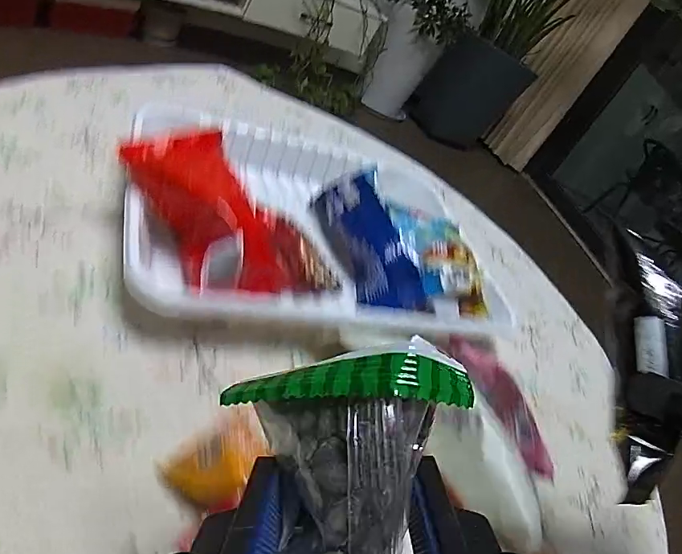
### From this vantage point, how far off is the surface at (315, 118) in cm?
approximately 57.9 centimeters

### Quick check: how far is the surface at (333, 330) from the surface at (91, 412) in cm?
approximately 16.2 centimeters

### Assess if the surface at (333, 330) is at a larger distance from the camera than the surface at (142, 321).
yes

